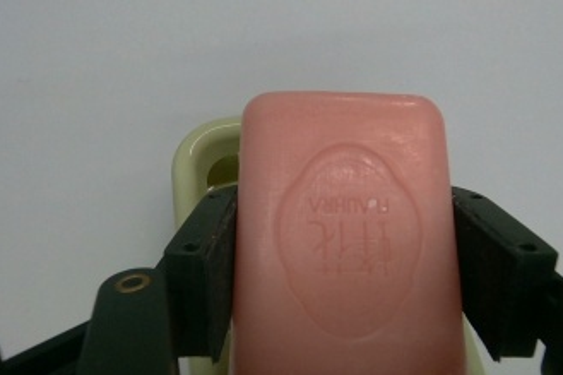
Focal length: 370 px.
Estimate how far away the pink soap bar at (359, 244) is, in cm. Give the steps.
Real size: about 4.4 cm
Endpoints: (237, 244), (454, 244)
Apparent size = 454 - 237 = 217 px
Distance from the camera = focal length * real size / apparent size = 370 * 4.4 / 217 = 7.5 cm
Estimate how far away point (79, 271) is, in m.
0.144
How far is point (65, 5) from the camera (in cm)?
19.9
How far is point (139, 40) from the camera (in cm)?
19.2
